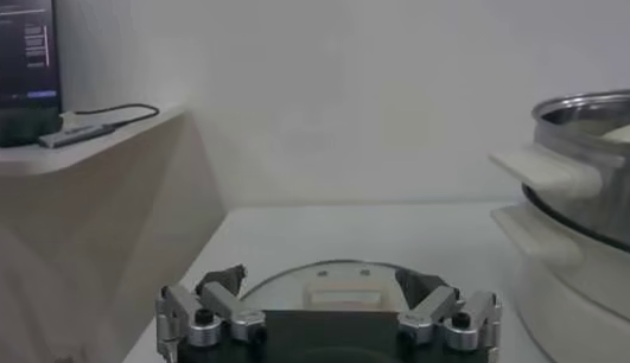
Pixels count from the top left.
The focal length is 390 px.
- What's the depth to the point at x=368, y=31, in inches? Answer in JSON.
- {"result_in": 25.3}
- does the camera sit more than 20in from the point at x=590, y=254
Answer in JSON.
- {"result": false}
- Is the separation between the point at x=609, y=107 and the camera under 10in? Answer in JSON.
- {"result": false}
- Is the distance from the camera to the point at x=400, y=242 greater than the distance to the point at x=27, y=325? Answer in JSON.
- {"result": false}
- What's the depth of the point at x=275, y=224 in this frame, in inches? Answer in JSON.
- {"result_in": 26.4}
- Quick one: depth of the point at x=449, y=53, in inches? Answer in JSON.
- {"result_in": 25.2}
- Can you estimate how far the point at x=590, y=254 is from the point at x=400, y=242, in inches? Answer in JSON.
- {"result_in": 11.9}
